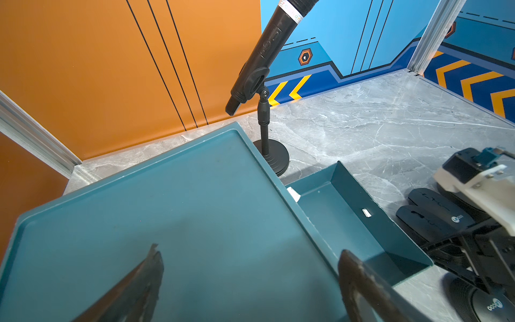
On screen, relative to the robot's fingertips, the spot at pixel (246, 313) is lower.
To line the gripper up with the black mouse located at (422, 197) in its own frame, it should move 315 mm right and 123 mm down.
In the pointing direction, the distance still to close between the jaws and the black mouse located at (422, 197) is 203 mm.
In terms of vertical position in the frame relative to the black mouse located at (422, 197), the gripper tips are further down.
